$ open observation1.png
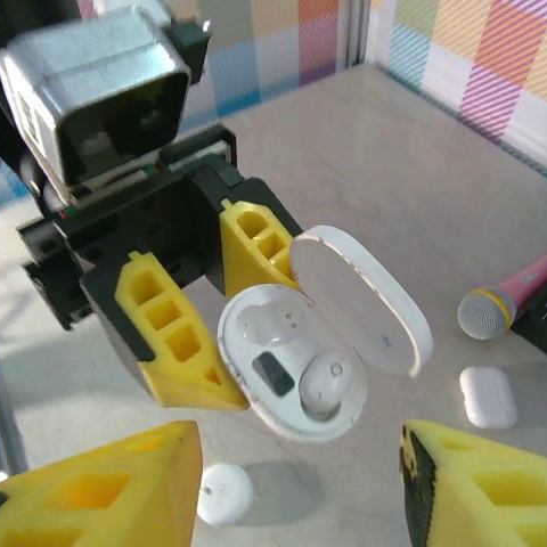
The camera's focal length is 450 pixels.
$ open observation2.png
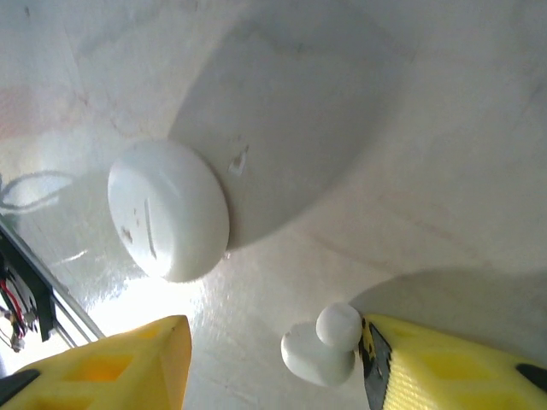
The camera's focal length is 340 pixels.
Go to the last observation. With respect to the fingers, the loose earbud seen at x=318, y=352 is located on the right.
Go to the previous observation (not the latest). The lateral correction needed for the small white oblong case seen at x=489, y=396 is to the right.
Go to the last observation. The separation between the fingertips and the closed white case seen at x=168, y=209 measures 2 in.
